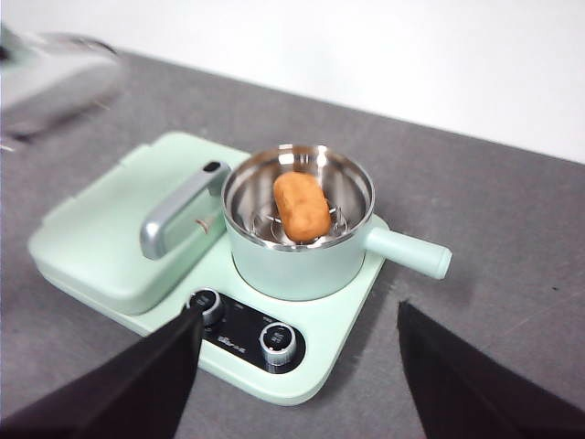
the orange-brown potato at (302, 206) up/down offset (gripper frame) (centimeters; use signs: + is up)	-6
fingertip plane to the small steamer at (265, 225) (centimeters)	31
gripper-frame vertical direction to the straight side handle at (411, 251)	down
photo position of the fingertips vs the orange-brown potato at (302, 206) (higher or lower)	lower
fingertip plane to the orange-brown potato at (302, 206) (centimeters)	28
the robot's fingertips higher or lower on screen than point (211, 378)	higher
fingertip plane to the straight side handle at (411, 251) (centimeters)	25
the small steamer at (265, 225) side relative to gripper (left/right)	left
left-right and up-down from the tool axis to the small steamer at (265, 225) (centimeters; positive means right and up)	-4, -10
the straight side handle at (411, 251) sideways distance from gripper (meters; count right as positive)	+0.11
